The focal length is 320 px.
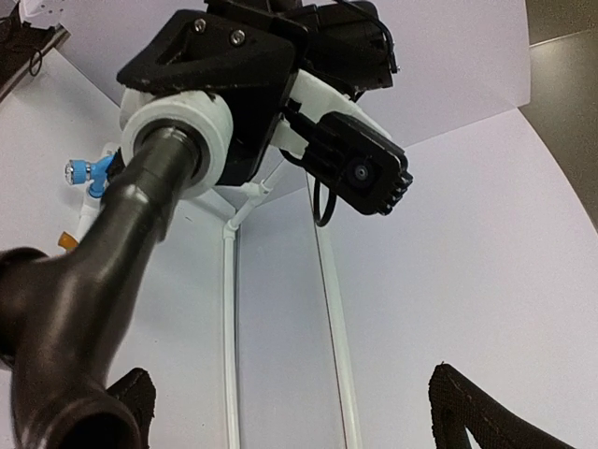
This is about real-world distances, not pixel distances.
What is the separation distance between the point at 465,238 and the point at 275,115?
65.5 cm

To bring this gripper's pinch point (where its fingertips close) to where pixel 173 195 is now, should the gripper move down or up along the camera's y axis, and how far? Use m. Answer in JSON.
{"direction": "up", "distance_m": 0.060}

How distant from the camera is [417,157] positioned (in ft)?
2.772

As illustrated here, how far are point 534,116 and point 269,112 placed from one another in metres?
0.966

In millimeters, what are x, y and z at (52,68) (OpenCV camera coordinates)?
(-500, -327, 488)

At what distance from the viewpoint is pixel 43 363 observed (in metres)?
0.040

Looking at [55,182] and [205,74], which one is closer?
[205,74]

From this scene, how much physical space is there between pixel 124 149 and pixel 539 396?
716mm

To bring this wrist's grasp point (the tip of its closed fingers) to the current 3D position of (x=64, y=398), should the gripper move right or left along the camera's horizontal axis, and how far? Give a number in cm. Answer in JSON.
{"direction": "left", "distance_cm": 4.0}

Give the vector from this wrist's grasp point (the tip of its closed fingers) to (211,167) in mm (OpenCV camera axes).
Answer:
(-30, -71, 13)

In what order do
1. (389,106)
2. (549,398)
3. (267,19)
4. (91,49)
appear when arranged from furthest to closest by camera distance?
(389,106) > (91,49) > (549,398) > (267,19)

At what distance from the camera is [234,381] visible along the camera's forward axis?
0.687 metres

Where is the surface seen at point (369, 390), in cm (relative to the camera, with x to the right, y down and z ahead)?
(16.5, 35.1, 61.2)

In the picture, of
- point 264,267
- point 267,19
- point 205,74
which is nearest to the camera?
point 205,74

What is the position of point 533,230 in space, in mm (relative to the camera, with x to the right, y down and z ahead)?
(544, 12, 587)

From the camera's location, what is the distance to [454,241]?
2.227 ft

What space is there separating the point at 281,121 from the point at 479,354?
610mm

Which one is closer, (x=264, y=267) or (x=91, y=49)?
(x=91, y=49)

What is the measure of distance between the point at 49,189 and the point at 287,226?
2.099ft

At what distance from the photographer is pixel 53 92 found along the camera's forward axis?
1.594 ft

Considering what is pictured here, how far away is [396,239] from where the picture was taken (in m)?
0.756

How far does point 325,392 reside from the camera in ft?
2.120

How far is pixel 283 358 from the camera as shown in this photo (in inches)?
28.93

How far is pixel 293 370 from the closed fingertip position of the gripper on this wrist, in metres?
0.679

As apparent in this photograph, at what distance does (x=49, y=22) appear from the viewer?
1.042 feet

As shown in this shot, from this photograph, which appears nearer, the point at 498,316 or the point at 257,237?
the point at 498,316

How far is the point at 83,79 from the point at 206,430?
810mm
